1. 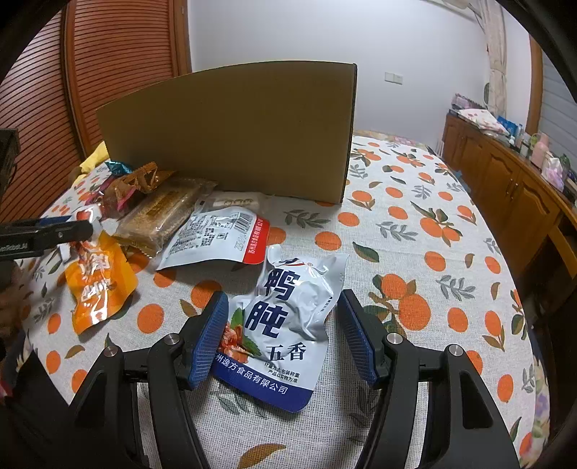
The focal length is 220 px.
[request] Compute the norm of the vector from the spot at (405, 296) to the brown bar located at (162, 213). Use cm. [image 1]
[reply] Looks like 19.4cm.
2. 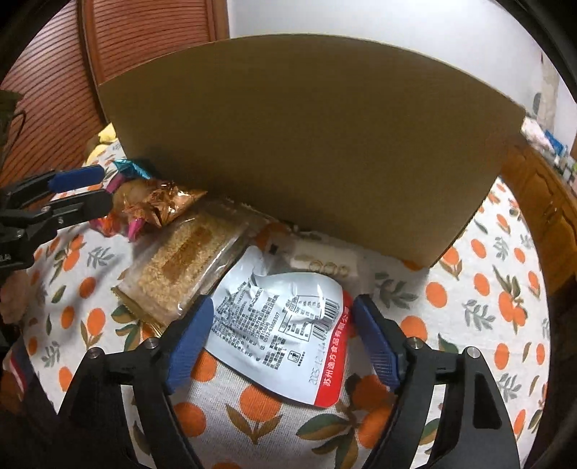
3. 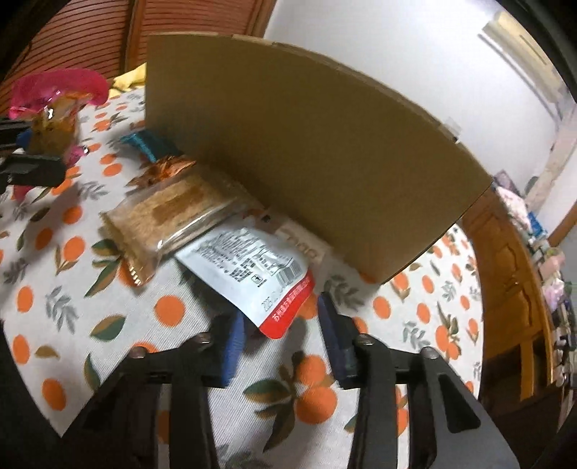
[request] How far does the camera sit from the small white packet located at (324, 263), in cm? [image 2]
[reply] It's about 12.3cm away.
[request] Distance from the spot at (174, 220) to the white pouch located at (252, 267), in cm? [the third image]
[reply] The distance is about 6.0cm.
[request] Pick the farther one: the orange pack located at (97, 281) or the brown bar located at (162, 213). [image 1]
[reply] The brown bar, it's more distant.
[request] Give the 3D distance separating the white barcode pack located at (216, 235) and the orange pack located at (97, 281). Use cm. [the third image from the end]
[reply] They're about 10.3cm apart.
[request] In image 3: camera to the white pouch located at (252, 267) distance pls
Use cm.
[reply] It's 12.5cm away.
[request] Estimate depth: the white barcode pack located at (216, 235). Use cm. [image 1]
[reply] I'd say 14.3cm.
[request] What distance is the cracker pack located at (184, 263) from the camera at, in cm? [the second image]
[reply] Roughly 12.1cm from the viewpoint.
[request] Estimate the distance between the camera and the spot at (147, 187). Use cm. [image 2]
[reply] Roughly 14.6cm.
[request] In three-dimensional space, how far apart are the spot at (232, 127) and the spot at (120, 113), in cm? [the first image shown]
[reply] About 14.9cm apart.
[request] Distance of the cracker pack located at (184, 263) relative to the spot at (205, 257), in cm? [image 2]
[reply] Somewhere around 1.4cm.
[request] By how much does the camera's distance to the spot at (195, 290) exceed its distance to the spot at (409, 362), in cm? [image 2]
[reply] Close to 5.1cm.
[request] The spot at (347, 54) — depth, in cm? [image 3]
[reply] The spot at (347, 54) sits about 137.0cm away.
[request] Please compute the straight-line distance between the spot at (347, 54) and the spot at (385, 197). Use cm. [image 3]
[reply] About 207.3cm.
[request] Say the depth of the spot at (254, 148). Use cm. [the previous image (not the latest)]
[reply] Looks like 11.9cm.
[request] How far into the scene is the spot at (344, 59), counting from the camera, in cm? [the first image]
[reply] The depth is 141.3cm.
